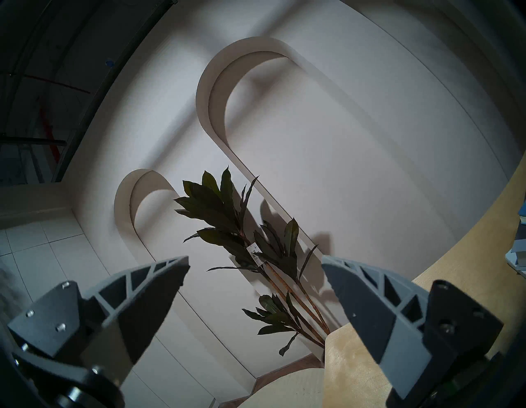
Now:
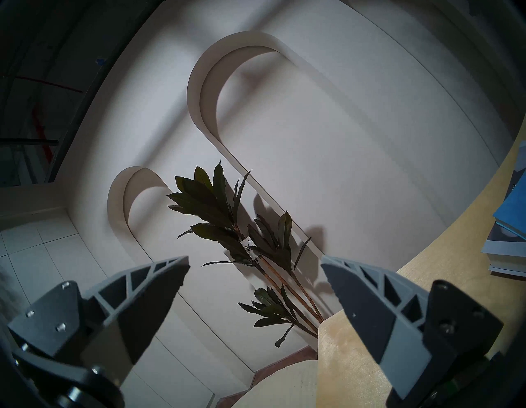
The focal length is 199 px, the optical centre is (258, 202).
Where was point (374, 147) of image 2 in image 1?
[383, 154]
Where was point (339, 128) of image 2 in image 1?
[347, 135]
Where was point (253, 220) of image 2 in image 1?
[260, 226]
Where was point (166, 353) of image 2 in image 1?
[168, 356]
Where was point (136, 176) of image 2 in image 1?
[143, 179]
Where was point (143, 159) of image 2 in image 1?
[151, 161]
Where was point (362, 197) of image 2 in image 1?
[370, 205]
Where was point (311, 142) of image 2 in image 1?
[319, 148]
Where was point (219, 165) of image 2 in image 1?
[226, 170]
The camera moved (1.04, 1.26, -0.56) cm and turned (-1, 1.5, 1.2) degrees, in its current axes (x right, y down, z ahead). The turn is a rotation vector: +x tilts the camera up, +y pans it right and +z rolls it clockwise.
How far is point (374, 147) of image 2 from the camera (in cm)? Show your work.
Match in image 1: (383, 154)
Lens distortion: too large to triangulate
Estimated depth ~ 125.9 cm
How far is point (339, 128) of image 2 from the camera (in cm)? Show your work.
Match in image 1: (347, 135)
Lens distortion: small
Corrected for the turn = (347, 135) rotated by (1, -1.5, -1.2) degrees = (340, 130)
Shift in y = 130 - 128 = 2 px, too small to triangulate
Estimated depth ~ 130.5 cm
